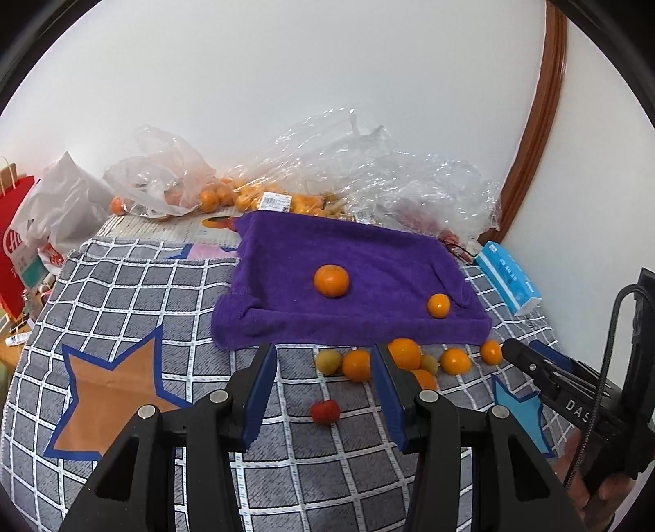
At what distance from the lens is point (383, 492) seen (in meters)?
0.144

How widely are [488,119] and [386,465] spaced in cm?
73.1

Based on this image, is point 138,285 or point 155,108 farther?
point 155,108

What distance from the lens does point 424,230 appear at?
1.478 feet

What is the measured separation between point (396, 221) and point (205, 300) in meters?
0.343

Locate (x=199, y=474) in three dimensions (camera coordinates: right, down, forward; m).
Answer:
(-0.030, 0.045, 0.042)

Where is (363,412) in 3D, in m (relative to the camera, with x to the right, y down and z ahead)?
(0.037, 0.116, 0.206)

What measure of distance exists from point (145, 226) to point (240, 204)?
17.4 cm

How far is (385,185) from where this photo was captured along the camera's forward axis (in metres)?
0.413

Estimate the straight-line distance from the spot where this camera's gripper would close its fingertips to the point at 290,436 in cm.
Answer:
9.9

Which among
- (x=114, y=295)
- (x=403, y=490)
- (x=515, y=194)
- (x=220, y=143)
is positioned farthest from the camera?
(x=515, y=194)

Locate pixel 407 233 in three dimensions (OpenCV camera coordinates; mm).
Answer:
(150, -90, 427)

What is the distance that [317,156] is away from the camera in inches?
16.07

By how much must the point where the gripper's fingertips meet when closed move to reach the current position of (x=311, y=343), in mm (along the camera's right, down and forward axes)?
(-12, 26, 121)

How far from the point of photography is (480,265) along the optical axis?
453 millimetres

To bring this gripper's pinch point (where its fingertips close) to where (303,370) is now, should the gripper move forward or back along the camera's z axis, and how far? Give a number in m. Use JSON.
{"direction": "forward", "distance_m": 0.096}

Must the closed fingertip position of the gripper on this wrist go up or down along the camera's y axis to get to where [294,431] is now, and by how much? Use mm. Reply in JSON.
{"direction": "down", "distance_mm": 84}

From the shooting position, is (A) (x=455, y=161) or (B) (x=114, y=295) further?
(A) (x=455, y=161)

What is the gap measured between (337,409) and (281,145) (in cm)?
39.3

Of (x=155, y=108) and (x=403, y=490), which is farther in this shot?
(x=155, y=108)

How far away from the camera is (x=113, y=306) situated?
21.2 cm

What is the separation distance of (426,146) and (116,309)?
64.1 centimetres

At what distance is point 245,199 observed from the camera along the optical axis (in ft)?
1.349

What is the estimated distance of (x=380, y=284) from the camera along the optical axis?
0.347 meters

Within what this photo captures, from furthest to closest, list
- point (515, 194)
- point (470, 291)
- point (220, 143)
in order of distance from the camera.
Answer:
point (515, 194)
point (220, 143)
point (470, 291)

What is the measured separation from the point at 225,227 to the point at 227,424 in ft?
1.177

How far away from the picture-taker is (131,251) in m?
0.271
